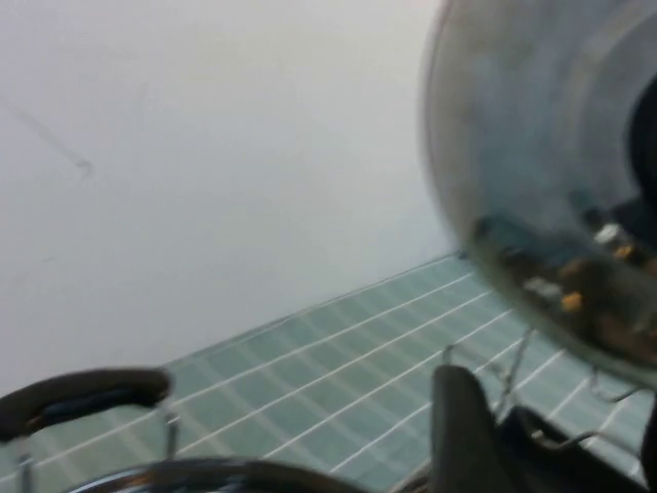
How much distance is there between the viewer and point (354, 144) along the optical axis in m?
0.592

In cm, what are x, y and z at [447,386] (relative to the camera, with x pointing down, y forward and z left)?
(2.2, 10.2, -2.0)

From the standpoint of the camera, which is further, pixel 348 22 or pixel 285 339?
pixel 285 339

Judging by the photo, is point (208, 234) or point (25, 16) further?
point (208, 234)

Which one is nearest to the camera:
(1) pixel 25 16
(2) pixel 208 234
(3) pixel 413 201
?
(1) pixel 25 16

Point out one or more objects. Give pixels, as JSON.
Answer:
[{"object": "wire divider", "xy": [513, 375]}, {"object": "lid", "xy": [554, 196]}]

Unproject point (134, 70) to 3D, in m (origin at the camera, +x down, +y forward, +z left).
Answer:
(-0.117, 0.395, 0.120)

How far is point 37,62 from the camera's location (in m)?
0.351

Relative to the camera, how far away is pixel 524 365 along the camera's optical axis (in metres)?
0.777

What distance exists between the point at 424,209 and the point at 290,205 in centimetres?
23.7

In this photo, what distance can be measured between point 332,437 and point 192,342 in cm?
15.0

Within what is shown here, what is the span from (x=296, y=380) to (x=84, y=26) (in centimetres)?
36.7

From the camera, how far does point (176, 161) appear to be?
448 millimetres

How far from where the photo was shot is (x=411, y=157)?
2.211 ft

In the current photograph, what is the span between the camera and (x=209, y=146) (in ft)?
1.523

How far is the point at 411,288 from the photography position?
0.834 metres

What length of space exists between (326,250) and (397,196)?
0.366 ft

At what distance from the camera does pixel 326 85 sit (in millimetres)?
528
